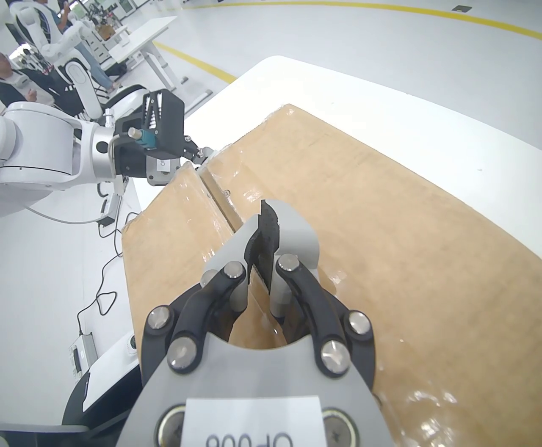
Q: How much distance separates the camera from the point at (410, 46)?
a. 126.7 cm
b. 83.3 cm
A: a
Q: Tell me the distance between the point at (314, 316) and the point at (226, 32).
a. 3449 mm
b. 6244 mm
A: a
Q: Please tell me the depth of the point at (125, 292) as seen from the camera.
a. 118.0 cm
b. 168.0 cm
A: a
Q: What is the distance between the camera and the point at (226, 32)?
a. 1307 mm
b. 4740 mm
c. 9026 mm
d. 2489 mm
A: d
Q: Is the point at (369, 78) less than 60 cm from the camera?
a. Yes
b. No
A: b
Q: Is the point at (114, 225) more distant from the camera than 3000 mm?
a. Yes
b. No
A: b
